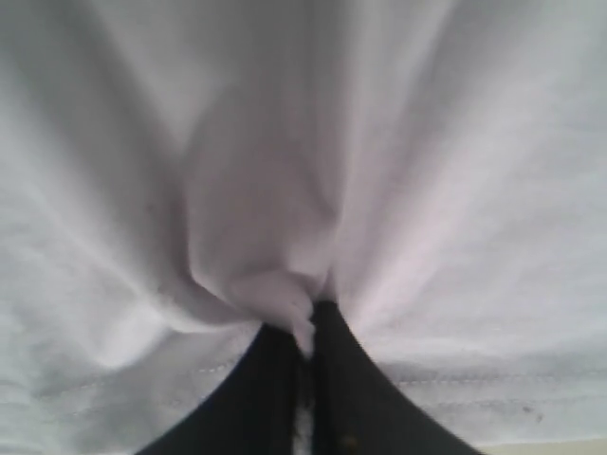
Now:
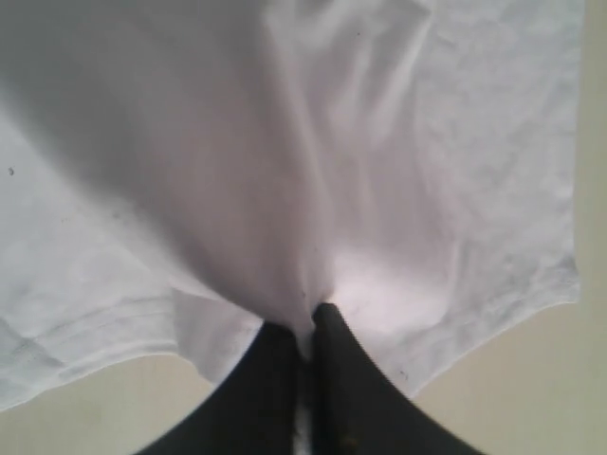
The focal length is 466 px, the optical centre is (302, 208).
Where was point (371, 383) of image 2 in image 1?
on the gripper
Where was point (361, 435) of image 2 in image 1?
on the gripper
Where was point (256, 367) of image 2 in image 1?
on the gripper
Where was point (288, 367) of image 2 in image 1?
on the gripper
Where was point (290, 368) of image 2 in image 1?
on the gripper
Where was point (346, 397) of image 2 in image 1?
on the gripper
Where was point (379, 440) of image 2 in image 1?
on the gripper
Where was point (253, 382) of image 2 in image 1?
on the gripper
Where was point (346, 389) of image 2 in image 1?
on the gripper
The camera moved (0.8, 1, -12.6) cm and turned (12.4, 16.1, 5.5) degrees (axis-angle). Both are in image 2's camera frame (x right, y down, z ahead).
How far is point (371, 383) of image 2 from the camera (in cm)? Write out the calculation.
In image 1: it moves with the camera, so can't triangulate
Depth ~ 8.1 cm
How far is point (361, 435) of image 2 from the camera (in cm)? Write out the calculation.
In image 1: it moves with the camera, so can't triangulate
Depth ~ 6.5 cm
